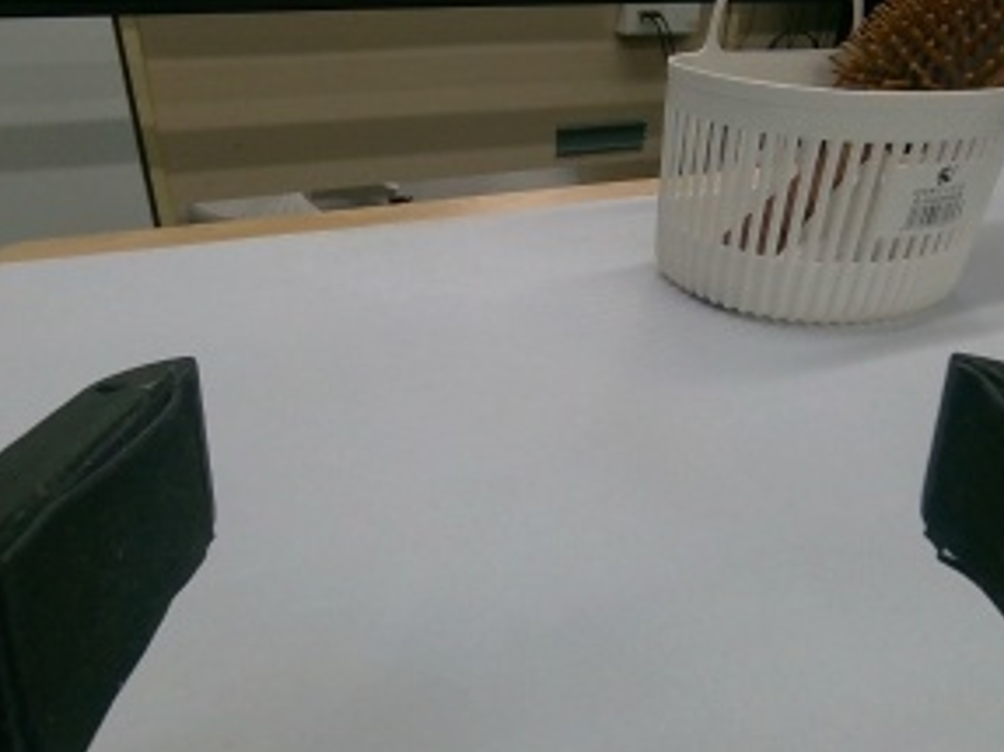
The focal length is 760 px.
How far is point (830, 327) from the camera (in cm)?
33.6
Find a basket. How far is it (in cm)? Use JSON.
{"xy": [837, 183], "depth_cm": 30.1}
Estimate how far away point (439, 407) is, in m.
0.28
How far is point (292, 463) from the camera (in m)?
0.25
